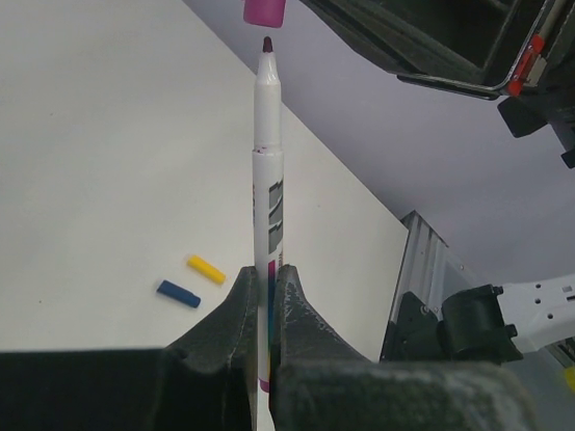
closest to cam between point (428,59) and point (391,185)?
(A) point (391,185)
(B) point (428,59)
B

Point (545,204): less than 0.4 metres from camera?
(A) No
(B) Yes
A

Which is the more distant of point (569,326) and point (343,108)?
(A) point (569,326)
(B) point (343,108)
B

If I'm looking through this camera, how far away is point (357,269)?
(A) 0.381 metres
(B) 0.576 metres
B

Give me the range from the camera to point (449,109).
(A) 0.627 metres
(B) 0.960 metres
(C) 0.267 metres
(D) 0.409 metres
A

